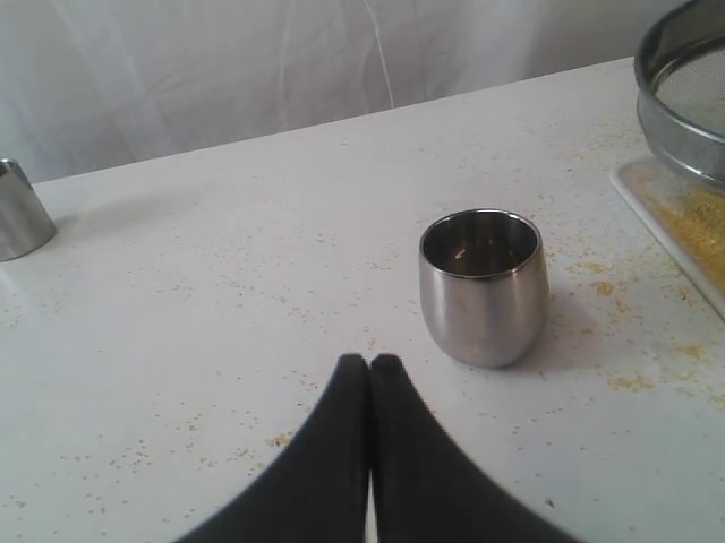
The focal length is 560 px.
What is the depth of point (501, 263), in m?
0.34
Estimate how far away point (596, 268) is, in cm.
38.2
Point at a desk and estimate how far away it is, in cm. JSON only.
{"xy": [169, 339], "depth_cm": 39.7}
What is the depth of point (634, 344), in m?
0.32
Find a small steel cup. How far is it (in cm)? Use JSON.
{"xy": [485, 289], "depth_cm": 28.2}
